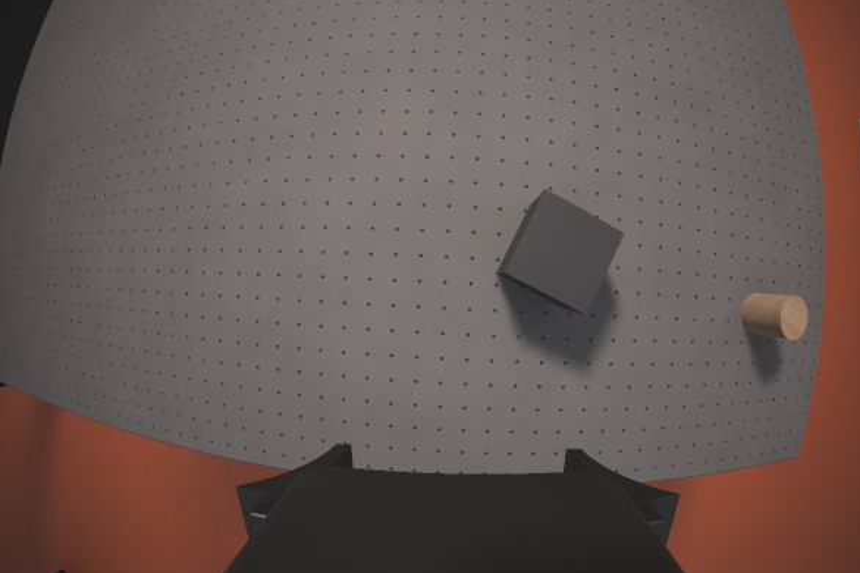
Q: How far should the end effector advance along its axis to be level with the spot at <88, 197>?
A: Something like 129 mm.
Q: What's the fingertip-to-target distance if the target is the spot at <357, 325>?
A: roughly 146 mm
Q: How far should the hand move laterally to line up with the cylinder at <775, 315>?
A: Probably 214 mm to the right.
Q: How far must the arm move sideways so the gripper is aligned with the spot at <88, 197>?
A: Something like 340 mm to the left.
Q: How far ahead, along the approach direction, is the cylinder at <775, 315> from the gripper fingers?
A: 88 mm from the fingertips.
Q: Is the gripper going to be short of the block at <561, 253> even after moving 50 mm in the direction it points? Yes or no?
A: Yes
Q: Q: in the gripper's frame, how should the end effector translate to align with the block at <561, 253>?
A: Go 53 mm to the right and 73 mm up.
